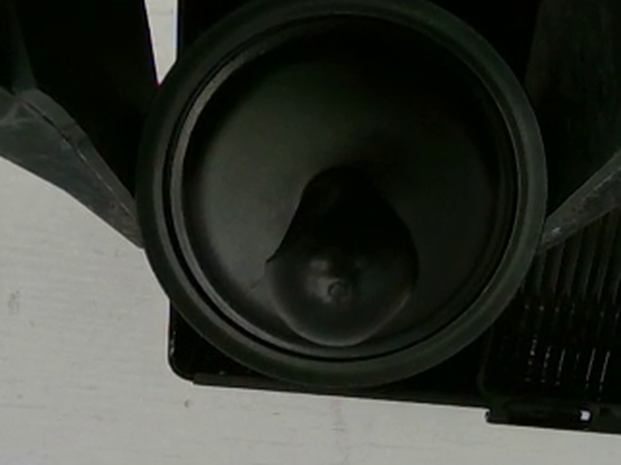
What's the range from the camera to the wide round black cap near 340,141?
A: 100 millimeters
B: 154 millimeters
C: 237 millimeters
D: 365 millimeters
A

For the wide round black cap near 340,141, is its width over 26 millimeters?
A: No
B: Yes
B

